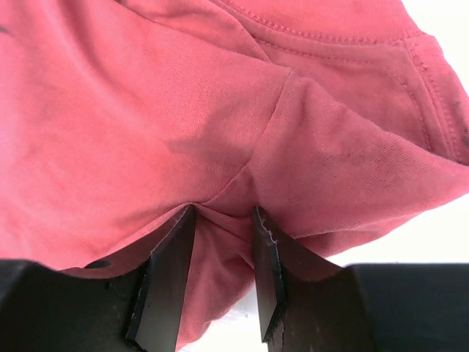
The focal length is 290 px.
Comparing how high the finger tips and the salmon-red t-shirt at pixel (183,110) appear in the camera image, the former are lower.
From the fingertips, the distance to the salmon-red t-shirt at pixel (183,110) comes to 5.5 centimeters.
